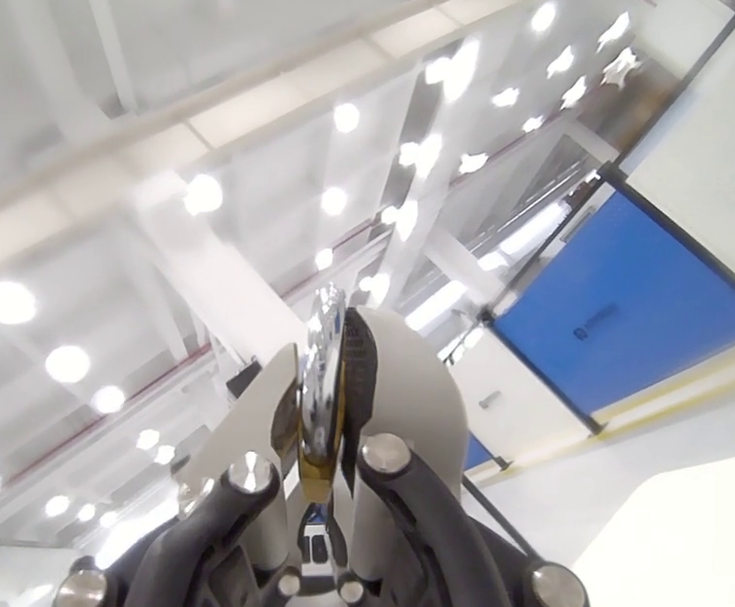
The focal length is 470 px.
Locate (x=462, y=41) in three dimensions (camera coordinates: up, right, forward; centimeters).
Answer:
(255.4, 90.7, 485.1)

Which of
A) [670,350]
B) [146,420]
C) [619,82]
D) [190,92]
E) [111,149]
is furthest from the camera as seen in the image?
[619,82]

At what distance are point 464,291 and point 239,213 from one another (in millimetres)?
3280

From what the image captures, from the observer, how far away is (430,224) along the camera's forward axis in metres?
6.134

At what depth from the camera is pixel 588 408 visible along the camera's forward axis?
11.104ft

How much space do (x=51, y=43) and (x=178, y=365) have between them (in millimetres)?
3707

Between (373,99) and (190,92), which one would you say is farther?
(373,99)

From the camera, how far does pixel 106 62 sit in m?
3.017

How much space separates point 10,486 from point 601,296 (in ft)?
19.743

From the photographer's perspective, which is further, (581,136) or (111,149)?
(581,136)

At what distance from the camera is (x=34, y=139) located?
2986 mm

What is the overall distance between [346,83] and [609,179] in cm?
220.8

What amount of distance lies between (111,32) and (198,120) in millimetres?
722

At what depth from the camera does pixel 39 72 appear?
2.707 meters

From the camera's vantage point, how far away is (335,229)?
18.802 feet

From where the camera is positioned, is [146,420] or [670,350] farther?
[146,420]

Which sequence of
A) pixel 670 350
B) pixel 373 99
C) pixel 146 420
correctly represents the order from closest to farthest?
pixel 670 350
pixel 373 99
pixel 146 420

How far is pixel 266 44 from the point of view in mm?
3855

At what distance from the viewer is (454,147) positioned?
556.5 cm

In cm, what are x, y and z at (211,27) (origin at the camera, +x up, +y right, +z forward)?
(199.0, -113.2, 345.0)

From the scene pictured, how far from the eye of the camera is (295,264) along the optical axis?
5684 millimetres

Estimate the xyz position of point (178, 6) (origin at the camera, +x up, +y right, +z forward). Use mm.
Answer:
(1997, -1272, 3187)

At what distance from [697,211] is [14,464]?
246.99 inches
